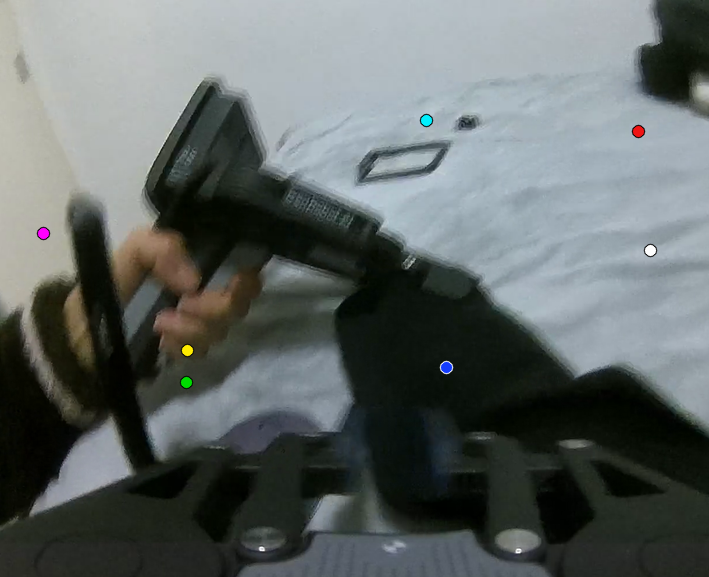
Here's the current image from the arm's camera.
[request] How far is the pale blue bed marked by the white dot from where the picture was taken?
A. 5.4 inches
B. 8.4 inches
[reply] B
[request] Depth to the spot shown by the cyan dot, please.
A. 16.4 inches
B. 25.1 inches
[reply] B
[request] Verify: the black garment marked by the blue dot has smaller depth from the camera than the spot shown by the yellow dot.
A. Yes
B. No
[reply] A
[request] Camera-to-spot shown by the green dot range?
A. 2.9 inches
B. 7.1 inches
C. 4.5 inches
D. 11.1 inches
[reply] D
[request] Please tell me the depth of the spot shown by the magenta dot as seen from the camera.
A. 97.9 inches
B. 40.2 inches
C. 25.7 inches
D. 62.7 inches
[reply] B
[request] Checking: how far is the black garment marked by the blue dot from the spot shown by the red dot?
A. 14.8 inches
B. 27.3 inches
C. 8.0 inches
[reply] A
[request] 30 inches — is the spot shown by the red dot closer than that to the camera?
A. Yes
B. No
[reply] A
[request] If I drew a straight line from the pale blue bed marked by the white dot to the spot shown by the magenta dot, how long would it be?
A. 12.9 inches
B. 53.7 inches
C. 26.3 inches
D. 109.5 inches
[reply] B
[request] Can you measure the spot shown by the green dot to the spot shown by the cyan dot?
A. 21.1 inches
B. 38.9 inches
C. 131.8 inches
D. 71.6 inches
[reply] A
